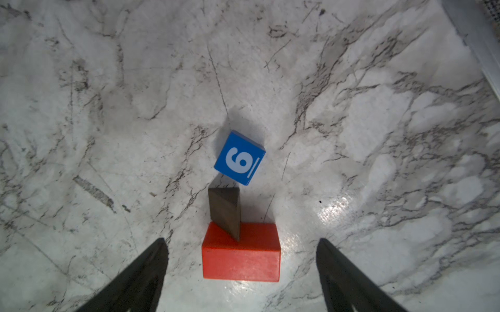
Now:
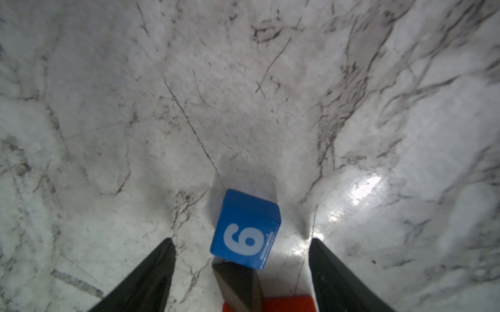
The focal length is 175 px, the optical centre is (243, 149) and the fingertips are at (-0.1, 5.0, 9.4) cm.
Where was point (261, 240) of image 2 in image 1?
[250, 162]
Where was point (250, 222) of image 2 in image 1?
[245, 148]
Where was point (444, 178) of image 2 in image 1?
[367, 147]
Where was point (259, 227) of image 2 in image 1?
[251, 153]
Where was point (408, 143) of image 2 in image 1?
[349, 120]
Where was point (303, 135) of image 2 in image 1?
[288, 102]
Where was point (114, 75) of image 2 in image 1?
[174, 34]
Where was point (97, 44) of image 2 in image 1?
[168, 12]
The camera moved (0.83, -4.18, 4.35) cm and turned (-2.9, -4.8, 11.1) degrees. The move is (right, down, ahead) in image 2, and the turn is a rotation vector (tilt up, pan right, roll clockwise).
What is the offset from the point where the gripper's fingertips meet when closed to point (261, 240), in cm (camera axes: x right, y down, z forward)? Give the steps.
Same point in image 1: (250, 162)
Lens distortion: small
Corrected for the turn = (250, 162) rotated by (2.9, 4.8, -11.1) degrees = (266, 150)
Disparity in y = 150 - 240 = -90 px
Pixels from centre = 150 - 149 = 1 px
Depth = (focal length × move down - pixels from centre × move ahead) / disparity = (175 × (-4.18) - 1 × 4.35) / (-90) = (-731.5 - 4.35) / (-90) = -735.85 / (-90) = 8.2 cm
Right of the camera ≈ 0.8 cm
Down from the camera ≈ 4.0 cm
From the fingertips = (right, down, depth) - fingertips = (0.8, 4.0, 8.2) - (-0.1, 5.0, 9.4) = (0.9, -1.0, -1.2) cm
Between the fingers? maybe
